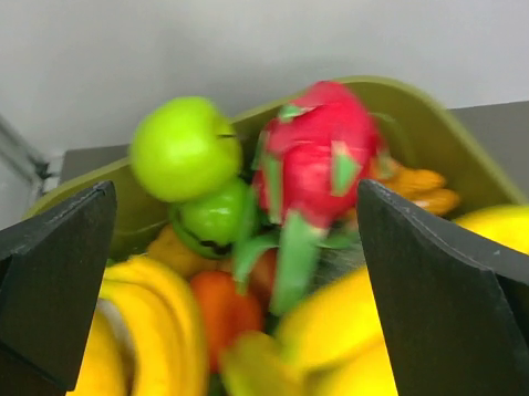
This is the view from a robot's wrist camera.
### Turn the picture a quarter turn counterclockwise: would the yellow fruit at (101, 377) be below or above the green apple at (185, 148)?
below

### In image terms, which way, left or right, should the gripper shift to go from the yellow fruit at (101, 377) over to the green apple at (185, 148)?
right

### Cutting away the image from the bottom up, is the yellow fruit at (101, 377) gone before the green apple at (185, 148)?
yes

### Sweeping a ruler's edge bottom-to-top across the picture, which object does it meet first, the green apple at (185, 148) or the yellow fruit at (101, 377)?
the yellow fruit

